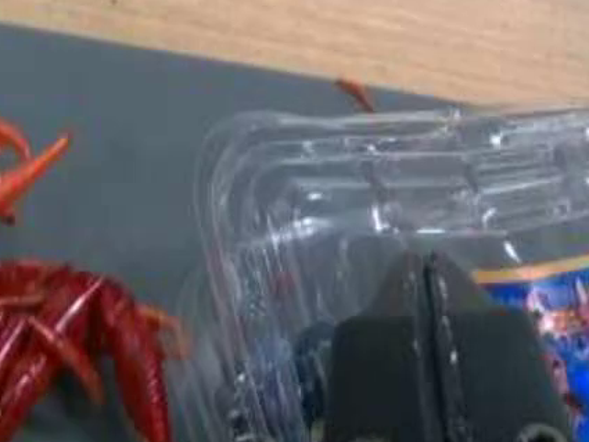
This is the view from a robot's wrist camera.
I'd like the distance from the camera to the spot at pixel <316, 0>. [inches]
11.6
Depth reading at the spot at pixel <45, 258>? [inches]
6.9
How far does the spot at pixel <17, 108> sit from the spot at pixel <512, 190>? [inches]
5.9
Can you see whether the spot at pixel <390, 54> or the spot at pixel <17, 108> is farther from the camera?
spot at pixel <390, 54>
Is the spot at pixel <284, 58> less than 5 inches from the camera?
No
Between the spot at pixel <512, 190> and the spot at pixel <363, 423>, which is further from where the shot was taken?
spot at pixel <512, 190>
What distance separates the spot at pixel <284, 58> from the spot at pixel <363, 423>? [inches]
6.6
